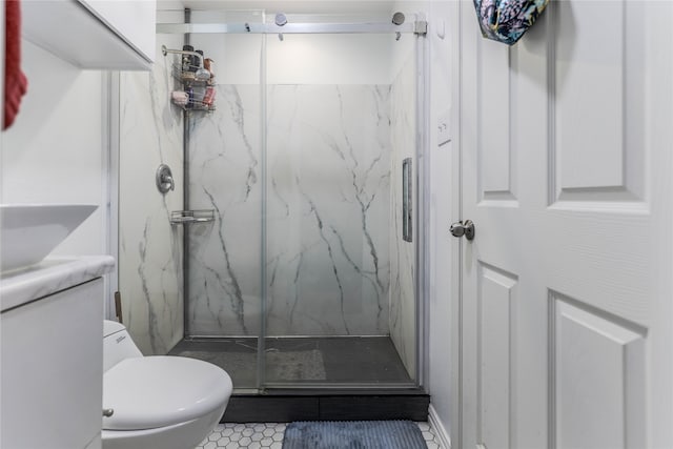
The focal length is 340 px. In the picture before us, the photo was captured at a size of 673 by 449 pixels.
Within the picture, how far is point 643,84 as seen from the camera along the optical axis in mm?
443

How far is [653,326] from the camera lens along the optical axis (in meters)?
0.43

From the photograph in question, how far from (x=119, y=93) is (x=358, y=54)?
4.34ft

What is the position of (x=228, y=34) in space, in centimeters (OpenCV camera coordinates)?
(-57, -100, 180)

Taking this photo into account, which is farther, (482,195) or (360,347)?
(360,347)

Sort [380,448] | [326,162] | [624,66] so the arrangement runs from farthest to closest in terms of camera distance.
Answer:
[326,162]
[380,448]
[624,66]

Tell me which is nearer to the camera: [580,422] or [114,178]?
[580,422]

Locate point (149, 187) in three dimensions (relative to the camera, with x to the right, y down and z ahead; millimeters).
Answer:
(-925, -182, 1695)

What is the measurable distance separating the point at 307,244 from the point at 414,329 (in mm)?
765

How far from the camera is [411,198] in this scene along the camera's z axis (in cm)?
167

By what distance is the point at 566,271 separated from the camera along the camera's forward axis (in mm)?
585

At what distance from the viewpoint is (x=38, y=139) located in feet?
3.50

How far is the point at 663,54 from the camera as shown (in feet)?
1.36

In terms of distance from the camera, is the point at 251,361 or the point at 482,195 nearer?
the point at 482,195

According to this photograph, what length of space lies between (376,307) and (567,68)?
1.65 meters

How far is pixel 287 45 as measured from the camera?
1969mm

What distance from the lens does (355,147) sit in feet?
6.67

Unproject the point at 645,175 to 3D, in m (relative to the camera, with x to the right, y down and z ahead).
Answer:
(0.40, -0.06, 0.44)

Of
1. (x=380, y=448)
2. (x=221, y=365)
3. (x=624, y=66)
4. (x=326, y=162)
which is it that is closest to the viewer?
(x=624, y=66)

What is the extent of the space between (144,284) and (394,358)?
1.32m

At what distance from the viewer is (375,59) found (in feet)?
6.91

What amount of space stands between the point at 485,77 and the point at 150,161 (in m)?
1.54

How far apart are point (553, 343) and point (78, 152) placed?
1568 millimetres
